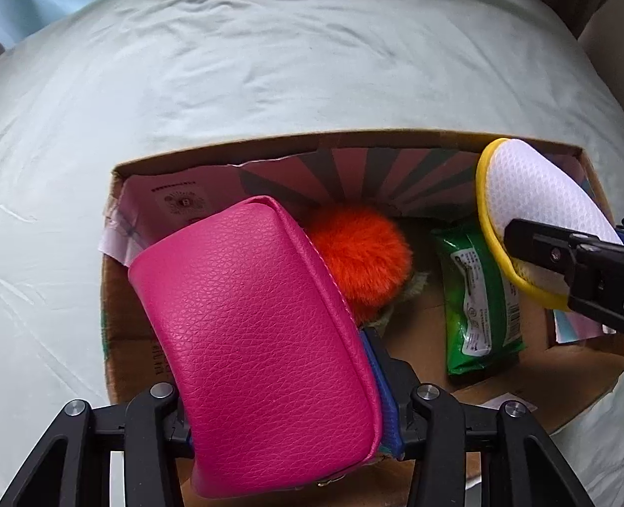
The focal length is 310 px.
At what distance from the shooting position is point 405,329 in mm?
200

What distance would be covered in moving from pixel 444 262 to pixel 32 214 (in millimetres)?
387

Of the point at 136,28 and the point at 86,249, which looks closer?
the point at 86,249

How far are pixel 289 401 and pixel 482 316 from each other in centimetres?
16.1

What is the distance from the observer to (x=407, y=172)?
16.6 cm

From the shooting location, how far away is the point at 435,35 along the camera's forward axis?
0.30 meters

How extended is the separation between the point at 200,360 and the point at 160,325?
0.02m

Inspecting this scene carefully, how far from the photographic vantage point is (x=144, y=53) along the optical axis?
0.28 m

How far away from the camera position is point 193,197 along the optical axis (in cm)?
15.8

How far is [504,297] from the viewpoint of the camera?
0.592 ft

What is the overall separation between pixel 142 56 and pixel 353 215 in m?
0.34

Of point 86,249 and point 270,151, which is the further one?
point 86,249

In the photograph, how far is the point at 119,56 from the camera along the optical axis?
279 millimetres

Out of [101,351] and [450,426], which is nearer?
[450,426]

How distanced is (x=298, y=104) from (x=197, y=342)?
0.780ft

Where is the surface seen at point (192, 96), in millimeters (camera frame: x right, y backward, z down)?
(-114, -255, -155)

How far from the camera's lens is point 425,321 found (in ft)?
0.66

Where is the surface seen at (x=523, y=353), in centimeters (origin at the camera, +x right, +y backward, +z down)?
(17.6, -19.9, 8.1)

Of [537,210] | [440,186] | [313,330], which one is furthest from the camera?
[440,186]

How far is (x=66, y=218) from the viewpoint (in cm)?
21.5

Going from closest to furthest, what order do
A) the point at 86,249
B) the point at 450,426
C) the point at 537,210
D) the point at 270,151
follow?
the point at 450,426 < the point at 537,210 < the point at 270,151 < the point at 86,249

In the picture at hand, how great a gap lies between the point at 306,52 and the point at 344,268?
25.0 centimetres

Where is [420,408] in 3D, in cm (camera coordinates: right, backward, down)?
(3.1, -7.4, 4.3)
